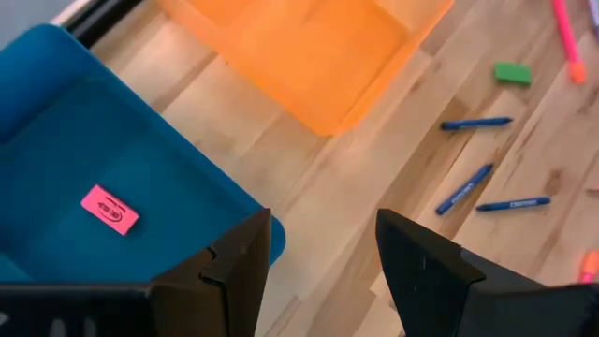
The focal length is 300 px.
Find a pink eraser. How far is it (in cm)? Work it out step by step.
Pixel: (103, 205)
Edges: (88, 194), (132, 225)
Size in pixels = √((132 - 88)² + (225 - 194)²) = 54 px
Physical size ≈ 4.8 cm
Depth = focal length × physical size / size in pixels = 300 × 4.8 / 54 = 26.7 cm
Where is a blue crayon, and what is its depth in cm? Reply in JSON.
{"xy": [464, 190], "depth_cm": 32.2}
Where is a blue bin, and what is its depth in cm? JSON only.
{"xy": [86, 137], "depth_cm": 28.2}
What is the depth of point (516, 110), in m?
0.35
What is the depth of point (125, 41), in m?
0.30
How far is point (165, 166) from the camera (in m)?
0.29
